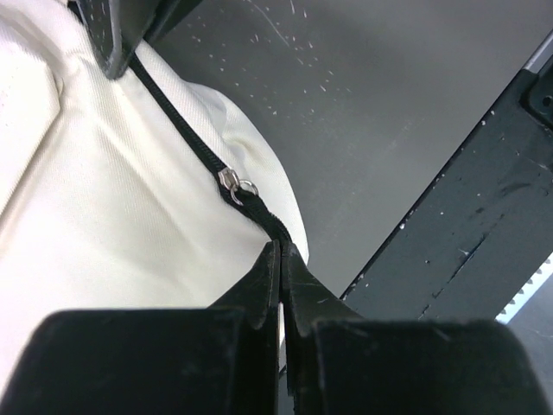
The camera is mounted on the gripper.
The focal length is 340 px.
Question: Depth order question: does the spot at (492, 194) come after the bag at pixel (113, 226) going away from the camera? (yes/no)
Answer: yes

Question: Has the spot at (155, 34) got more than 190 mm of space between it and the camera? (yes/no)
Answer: no

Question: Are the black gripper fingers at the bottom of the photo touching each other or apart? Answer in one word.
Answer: Touching

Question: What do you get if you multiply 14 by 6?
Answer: It's 84.

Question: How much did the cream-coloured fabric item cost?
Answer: Can't tell from the photo.

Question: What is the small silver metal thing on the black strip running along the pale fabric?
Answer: It's a zipper pull.

